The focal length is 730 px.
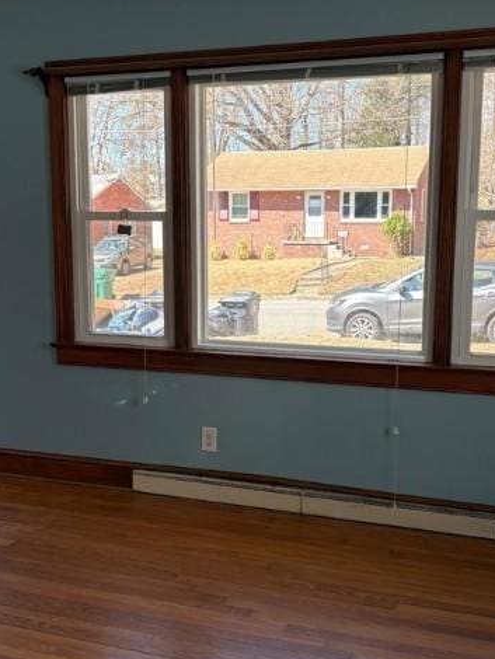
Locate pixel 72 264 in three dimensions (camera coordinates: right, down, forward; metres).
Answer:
(-0.90, -0.34, 3.78)

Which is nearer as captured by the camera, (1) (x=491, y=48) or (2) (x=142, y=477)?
(1) (x=491, y=48)

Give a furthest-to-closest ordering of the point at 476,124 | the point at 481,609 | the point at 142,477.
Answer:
the point at 142,477 → the point at 476,124 → the point at 481,609

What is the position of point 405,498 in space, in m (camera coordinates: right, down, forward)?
(0.72, 0.77, 3.28)

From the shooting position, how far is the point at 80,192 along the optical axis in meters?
3.73

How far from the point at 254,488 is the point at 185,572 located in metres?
0.73

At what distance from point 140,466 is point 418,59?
2.34 metres

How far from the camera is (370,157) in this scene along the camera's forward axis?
321 cm

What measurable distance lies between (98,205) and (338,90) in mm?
1332

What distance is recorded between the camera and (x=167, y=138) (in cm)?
349

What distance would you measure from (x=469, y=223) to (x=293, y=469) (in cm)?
139

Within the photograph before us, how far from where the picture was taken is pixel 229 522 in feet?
10.9

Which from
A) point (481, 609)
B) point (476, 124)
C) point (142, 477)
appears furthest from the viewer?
point (142, 477)

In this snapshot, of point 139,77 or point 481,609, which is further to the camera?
point 139,77

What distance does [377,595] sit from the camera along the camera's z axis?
2649 millimetres

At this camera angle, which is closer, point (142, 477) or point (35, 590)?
point (35, 590)

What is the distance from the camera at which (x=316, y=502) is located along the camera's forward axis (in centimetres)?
338

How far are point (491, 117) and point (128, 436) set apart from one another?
230 cm

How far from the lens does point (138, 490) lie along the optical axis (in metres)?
3.72

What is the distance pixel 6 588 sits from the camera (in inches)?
107

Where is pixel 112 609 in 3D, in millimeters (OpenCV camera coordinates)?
(-476, 991, 2575)

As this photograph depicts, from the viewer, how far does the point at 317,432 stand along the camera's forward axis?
11.2 ft

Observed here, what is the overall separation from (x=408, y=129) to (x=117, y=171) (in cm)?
145
